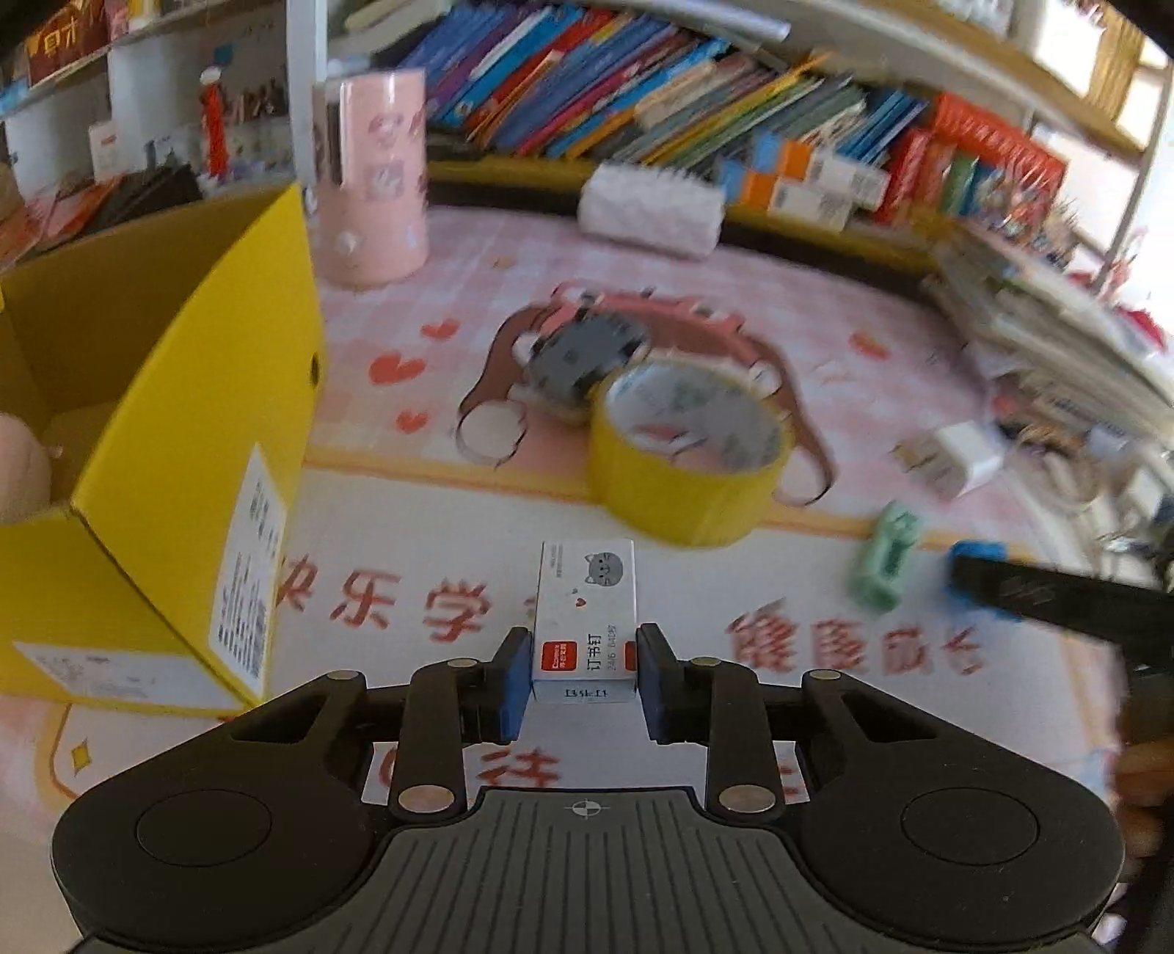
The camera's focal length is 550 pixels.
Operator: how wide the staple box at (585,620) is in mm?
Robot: 27 millimeters
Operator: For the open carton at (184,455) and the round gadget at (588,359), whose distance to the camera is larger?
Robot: The round gadget
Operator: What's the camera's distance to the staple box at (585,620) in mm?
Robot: 143 millimeters
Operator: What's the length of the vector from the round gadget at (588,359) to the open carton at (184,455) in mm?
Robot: 186 millimeters
